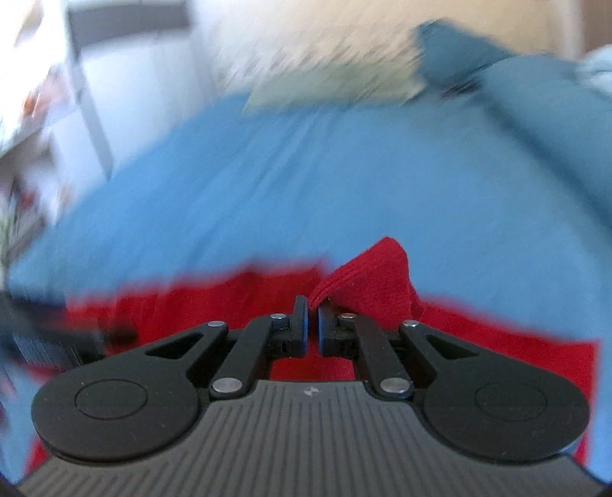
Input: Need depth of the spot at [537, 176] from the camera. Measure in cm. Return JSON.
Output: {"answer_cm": 37.5}
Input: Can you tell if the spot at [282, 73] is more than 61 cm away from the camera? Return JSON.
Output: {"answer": true}
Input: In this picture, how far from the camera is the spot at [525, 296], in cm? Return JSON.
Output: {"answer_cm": 22.4}
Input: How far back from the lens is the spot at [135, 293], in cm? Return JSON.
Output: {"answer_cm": 33.8}
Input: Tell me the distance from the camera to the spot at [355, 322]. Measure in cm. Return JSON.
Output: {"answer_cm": 9.4}
